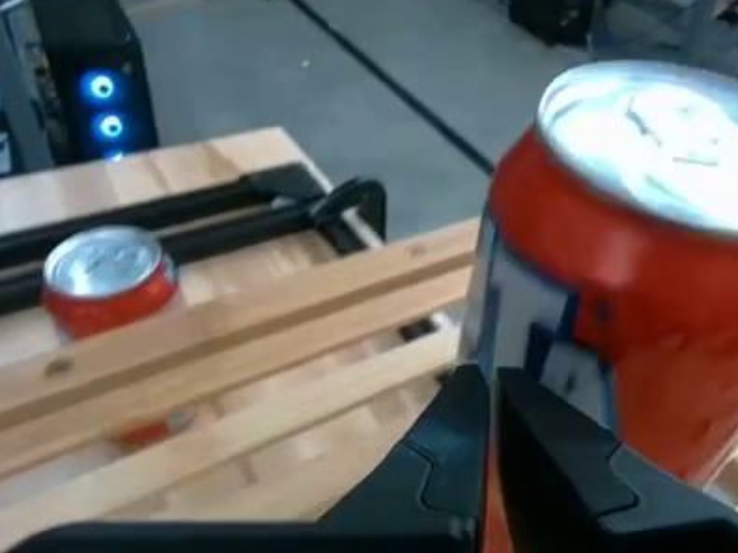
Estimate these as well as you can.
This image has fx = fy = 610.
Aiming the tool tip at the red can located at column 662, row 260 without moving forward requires 2.6 centimetres right and 2.5 centimetres up.
